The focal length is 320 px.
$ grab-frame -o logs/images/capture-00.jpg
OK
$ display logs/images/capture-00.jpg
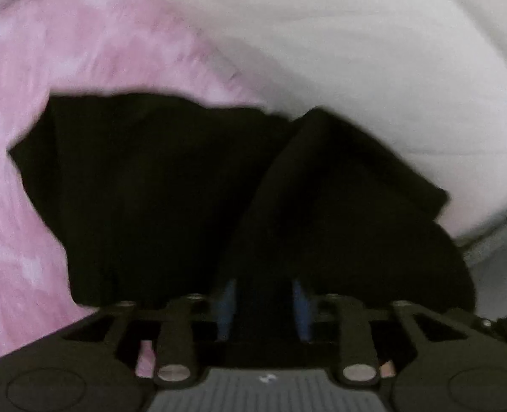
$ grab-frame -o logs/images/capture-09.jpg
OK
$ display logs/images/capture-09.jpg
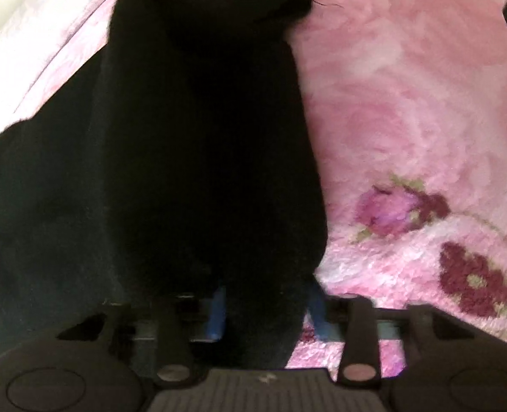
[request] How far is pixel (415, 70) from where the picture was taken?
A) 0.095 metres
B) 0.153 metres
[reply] B
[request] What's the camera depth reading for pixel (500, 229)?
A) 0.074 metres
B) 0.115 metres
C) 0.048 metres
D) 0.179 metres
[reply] B
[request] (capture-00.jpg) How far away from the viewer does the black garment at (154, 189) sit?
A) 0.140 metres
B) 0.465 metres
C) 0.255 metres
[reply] C
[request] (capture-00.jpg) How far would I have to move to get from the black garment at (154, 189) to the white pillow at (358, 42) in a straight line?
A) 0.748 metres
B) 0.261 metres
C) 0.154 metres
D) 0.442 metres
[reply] B
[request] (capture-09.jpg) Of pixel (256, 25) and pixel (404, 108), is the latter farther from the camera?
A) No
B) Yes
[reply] A
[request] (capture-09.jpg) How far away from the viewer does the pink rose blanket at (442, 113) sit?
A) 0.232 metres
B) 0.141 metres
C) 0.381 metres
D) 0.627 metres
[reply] B
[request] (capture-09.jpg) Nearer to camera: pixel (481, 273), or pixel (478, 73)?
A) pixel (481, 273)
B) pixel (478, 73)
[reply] A
